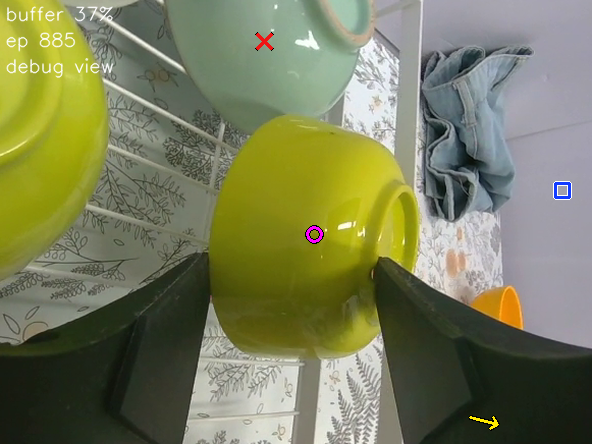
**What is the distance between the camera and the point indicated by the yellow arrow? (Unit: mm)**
61 mm

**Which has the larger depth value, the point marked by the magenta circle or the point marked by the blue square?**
the point marked by the blue square

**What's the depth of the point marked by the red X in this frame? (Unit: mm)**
178 mm

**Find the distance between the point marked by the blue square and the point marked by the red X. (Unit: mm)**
725 mm

